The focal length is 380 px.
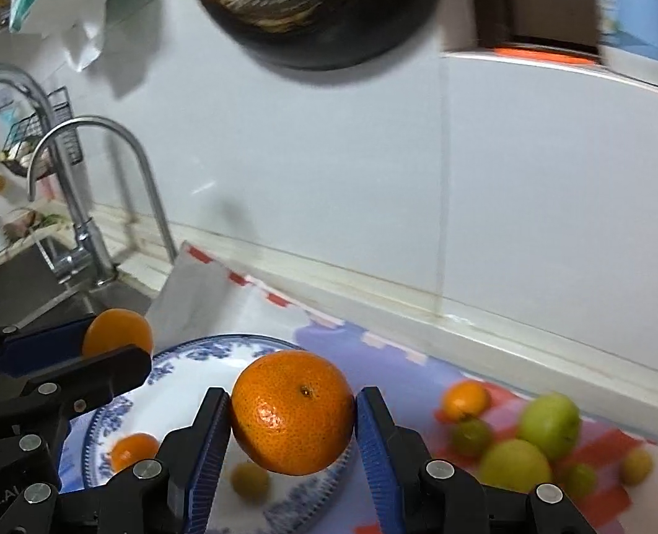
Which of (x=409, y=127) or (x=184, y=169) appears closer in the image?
(x=409, y=127)

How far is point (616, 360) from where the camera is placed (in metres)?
0.223

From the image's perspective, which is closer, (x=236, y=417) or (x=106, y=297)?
(x=236, y=417)

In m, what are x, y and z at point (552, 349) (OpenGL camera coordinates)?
(0.175, -0.060, -0.256)

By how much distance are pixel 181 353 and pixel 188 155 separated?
0.741 ft

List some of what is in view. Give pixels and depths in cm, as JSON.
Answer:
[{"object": "small orange", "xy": [465, 401], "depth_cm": 25.3}, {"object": "small yellow fruit", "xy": [251, 480], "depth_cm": 21.6}]

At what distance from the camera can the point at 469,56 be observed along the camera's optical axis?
0.200 metres

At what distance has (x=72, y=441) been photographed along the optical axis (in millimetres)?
261

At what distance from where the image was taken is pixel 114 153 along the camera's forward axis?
519 millimetres

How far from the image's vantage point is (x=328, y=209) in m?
0.331

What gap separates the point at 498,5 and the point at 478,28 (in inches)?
1.08

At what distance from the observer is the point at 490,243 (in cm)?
25.5

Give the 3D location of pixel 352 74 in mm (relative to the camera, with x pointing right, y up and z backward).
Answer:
(20, 139, -251)

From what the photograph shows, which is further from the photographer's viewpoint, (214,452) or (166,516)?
(214,452)

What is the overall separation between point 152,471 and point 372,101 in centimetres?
25.8

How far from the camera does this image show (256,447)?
0.331 feet

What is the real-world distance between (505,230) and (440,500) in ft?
0.710

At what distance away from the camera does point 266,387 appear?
107 mm
